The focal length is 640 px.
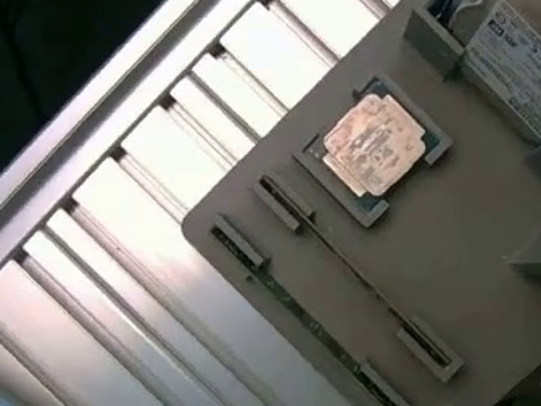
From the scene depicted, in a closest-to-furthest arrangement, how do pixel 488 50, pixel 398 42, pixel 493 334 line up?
pixel 488 50 < pixel 493 334 < pixel 398 42

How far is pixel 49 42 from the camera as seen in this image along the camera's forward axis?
1210 mm

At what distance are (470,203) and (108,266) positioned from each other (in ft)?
0.668

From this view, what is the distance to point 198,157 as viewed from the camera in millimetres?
364

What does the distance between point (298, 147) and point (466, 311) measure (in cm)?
12.6

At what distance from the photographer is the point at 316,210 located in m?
0.345

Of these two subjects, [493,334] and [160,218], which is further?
[160,218]

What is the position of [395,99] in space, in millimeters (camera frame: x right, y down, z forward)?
(66, -54, 338)

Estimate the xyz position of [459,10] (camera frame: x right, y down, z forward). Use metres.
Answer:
(0.086, -0.086, 0.291)

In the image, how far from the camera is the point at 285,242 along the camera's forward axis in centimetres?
34.6

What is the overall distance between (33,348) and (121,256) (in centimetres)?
7.2

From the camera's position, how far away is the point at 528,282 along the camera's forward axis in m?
0.333

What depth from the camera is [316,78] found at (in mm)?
361

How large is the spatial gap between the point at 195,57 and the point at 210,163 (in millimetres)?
60

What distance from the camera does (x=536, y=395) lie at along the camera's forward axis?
0.276 meters

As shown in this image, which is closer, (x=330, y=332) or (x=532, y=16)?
(x=532, y=16)

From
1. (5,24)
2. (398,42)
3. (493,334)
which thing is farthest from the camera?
(5,24)

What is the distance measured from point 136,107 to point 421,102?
0.518ft

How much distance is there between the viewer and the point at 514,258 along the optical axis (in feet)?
1.098

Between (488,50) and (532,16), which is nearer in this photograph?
(532,16)

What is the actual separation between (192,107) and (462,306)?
18.6 centimetres

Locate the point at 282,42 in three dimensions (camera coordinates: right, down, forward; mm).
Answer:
(7, -88, 365)

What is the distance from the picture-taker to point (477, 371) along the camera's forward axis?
0.329m
